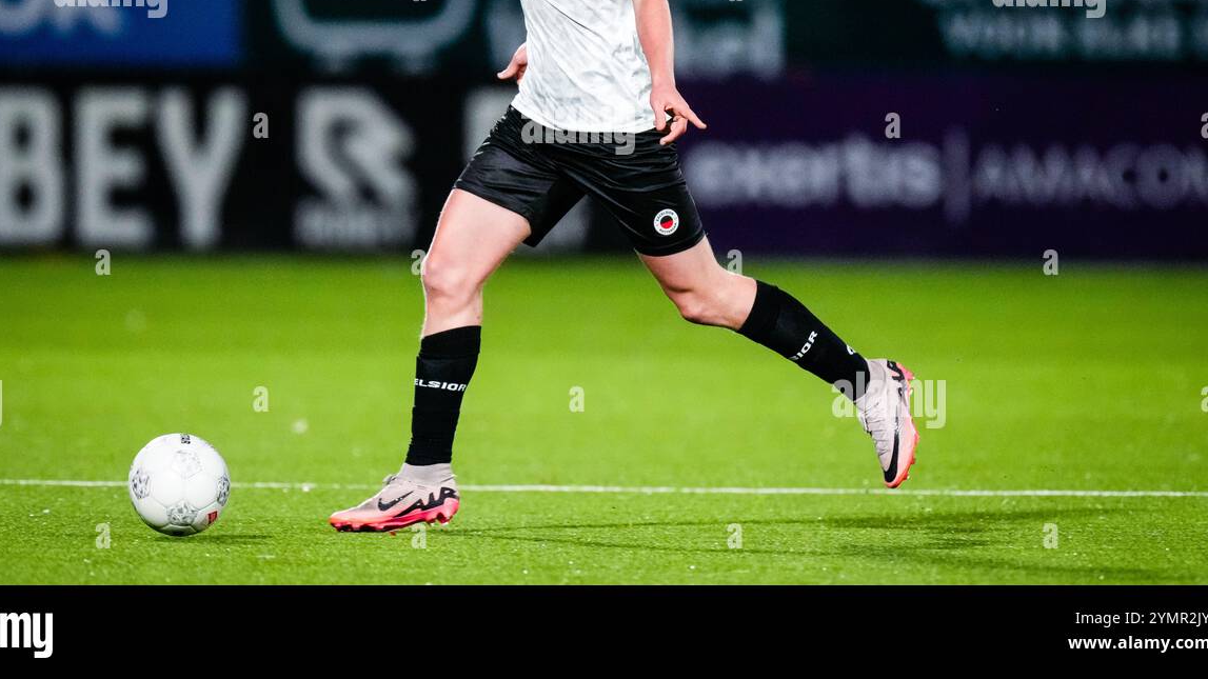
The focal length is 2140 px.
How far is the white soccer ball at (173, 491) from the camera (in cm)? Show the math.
Edge pixels: (179, 432), (179, 536)
True span ≈ 27.6 cm
Span in the image = 536 − 432 = 104 px
Distance = focal length × true span / span in the image = 2140 × 27.6 / 104 = 567.9 cm
